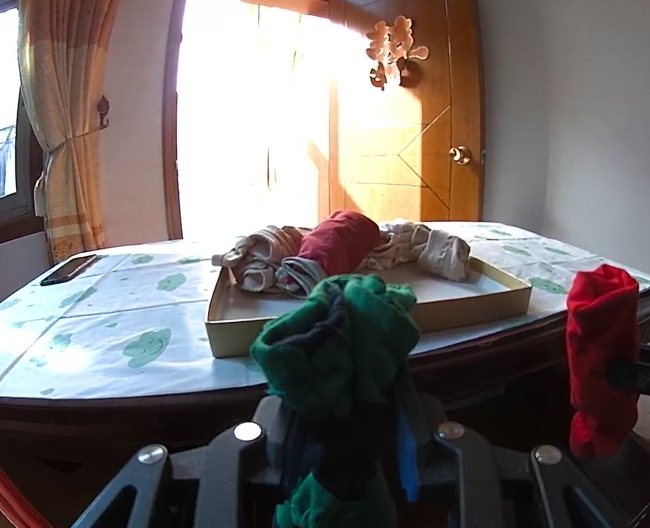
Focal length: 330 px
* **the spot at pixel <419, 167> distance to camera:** 118cm
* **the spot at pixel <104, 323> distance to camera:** 29cm
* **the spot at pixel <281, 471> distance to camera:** 7cm
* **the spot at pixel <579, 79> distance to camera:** 69cm
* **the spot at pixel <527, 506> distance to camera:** 5cm
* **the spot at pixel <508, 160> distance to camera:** 98cm
